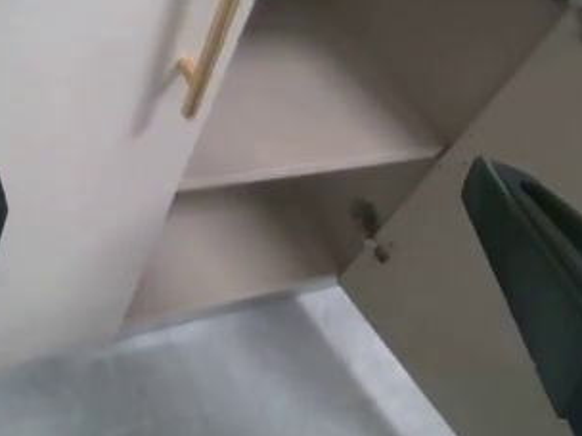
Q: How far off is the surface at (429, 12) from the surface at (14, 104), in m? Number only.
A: 0.56
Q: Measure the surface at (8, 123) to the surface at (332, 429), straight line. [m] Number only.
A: 0.77
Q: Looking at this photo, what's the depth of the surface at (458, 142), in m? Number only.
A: 0.82
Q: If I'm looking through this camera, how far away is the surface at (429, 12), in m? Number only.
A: 0.79
